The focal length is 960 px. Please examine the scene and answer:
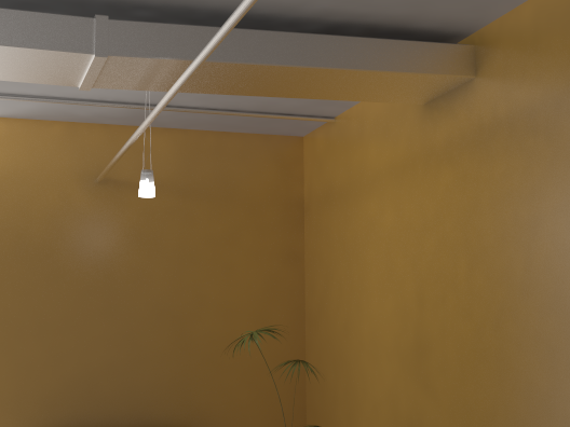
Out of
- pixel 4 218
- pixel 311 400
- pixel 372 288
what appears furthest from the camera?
pixel 311 400

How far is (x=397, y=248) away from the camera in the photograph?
32.4ft

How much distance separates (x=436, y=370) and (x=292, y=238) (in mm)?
3866

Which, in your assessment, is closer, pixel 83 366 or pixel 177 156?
pixel 83 366

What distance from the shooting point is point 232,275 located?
12.1 m

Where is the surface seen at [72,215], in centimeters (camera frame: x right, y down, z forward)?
(-258, 2, 1154)

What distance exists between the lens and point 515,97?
7.92 m

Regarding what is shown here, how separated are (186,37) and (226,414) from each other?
571cm

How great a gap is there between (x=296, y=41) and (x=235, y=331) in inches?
198

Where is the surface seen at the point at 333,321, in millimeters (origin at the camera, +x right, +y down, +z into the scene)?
(571, 1297, 11452)

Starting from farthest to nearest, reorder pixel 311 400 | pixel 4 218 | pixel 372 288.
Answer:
1. pixel 311 400
2. pixel 4 218
3. pixel 372 288

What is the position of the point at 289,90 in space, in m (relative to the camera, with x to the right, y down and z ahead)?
(0.04, -1.12, 8.71)

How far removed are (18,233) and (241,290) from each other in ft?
9.33

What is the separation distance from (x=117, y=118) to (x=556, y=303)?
617 cm

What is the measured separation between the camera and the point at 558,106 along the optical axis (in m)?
7.36

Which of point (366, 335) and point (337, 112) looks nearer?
point (366, 335)

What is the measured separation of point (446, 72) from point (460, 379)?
2.71 m

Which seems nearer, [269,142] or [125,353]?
[125,353]

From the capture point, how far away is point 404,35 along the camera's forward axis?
8619mm

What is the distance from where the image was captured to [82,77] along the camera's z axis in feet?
26.4

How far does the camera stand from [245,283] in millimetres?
12152

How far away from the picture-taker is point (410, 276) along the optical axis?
9.57m

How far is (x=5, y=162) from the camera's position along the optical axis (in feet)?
37.3
